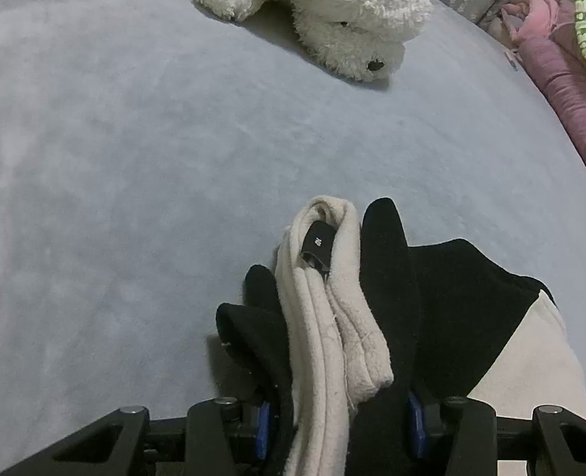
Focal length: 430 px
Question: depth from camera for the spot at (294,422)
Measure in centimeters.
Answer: I'd estimate 10.9 cm.

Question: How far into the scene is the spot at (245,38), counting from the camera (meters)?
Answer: 0.332 m, roughly.

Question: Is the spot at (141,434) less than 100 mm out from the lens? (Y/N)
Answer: Y

